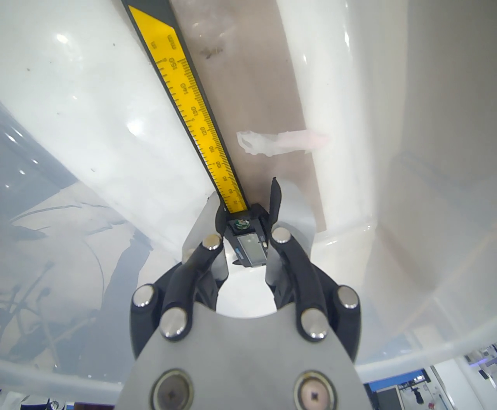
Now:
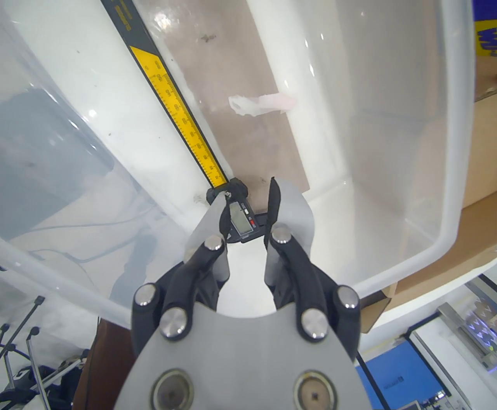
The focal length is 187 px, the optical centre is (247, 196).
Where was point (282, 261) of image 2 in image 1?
on the gripper
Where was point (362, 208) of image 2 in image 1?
[385, 260]
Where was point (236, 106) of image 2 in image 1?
[246, 143]
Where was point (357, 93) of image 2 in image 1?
[415, 147]
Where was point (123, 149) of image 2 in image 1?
[106, 185]
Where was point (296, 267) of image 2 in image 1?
on the gripper
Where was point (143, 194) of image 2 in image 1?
[134, 228]
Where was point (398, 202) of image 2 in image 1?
[433, 284]
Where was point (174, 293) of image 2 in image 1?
on the gripper
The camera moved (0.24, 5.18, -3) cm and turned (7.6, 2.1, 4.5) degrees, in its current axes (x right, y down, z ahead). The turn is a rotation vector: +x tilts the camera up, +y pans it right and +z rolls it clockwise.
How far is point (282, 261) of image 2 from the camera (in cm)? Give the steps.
Match in image 1: it moves with the camera, so can't triangulate
Estimated depth ≈ 8.2 cm
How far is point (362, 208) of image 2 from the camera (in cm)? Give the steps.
Match in image 1: (385, 260)
Lens distortion: small
With the camera's turn undone = (385, 260) rotated by (-7.6, -2.1, -4.5) degrees = (387, 276)
Parallax in y = 276 - 208 = 68 px
Pixels from centre = 276 - 196 = 80 px
Depth = (focal length * move down - pixels from centre * move ahead) / parallax = (187 * 5.18 - 80 * (-3)) / 68 = (968.66 - (-240)) / 68 = 1208.66 / 68 = 17.8 cm
